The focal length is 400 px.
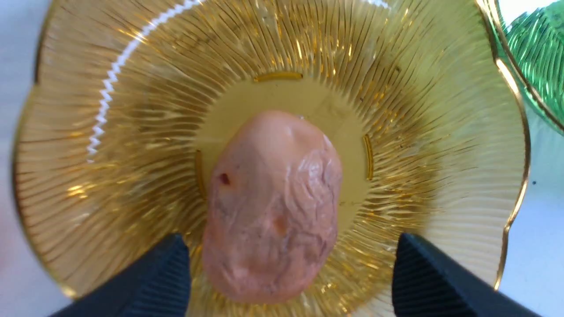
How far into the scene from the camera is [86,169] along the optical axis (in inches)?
6.98

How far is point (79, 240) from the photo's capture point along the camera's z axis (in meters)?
0.176

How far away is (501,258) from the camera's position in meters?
0.216

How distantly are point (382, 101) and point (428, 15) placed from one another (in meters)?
0.049

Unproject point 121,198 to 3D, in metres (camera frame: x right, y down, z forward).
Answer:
(-0.078, 0.017, 0.191)

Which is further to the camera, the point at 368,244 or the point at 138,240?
the point at 368,244

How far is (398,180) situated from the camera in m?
0.233

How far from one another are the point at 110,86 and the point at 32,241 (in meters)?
0.071

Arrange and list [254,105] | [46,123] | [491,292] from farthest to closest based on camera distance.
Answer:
[254,105], [46,123], [491,292]

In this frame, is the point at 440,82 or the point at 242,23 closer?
the point at 242,23

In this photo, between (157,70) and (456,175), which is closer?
(157,70)

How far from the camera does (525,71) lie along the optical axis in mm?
232

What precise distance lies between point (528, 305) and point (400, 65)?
0.185 m

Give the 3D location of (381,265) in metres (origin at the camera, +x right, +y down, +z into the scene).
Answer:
(0.057, 0.060, 0.233)

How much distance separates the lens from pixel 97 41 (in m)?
0.160

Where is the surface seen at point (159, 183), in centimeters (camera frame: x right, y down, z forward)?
(-6.3, 1.0, 20.0)

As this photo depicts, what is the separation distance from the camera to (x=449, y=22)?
201 mm

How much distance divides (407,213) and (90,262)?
169 mm

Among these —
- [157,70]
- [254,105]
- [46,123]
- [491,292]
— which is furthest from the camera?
[254,105]

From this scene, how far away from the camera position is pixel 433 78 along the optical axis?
8.66 inches

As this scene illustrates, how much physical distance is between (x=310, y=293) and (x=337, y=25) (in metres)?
0.148

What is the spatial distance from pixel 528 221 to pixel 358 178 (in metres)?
0.127

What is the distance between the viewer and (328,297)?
0.229 m
